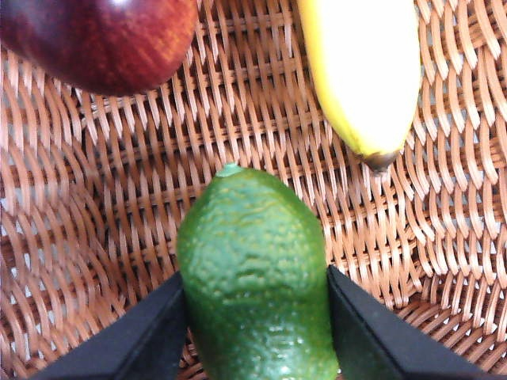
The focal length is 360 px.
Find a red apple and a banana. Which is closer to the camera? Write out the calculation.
Red apple: at (99, 39), depth ≈ 10.1 cm
Banana: at (360, 71), depth ≈ 12.2 cm
Depths: 10.1 < 12.2
Answer: red apple
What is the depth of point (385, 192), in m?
0.164
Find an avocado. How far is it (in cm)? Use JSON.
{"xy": [256, 276], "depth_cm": 8.8}
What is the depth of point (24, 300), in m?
0.115
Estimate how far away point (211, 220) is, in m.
0.095
